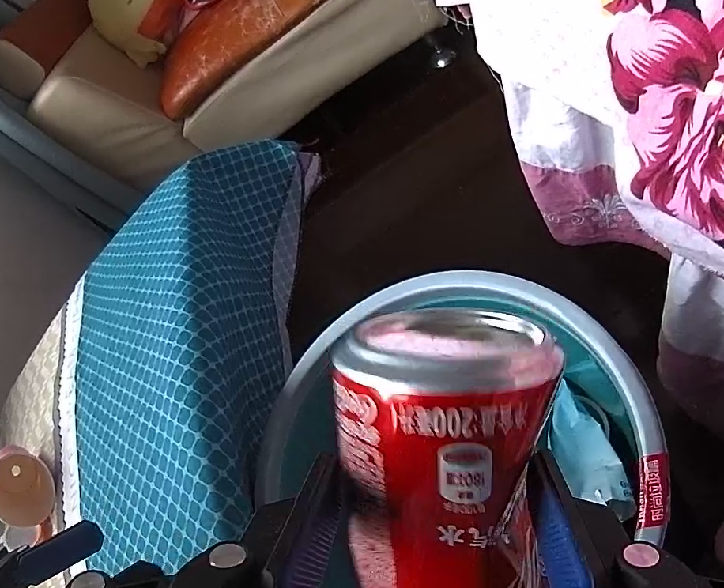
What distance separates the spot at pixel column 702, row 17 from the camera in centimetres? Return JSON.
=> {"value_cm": 13.1}
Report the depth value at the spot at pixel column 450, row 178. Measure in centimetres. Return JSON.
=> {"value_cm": 96.5}
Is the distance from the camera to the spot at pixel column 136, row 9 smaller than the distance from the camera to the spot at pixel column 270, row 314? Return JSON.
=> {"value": false}
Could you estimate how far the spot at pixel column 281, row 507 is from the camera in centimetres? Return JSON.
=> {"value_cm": 9.6}
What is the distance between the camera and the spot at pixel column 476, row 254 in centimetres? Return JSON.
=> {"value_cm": 85.3}
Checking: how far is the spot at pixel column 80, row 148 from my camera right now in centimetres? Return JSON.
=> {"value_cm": 96.2}
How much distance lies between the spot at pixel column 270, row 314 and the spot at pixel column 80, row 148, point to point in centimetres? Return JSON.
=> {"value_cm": 88.2}
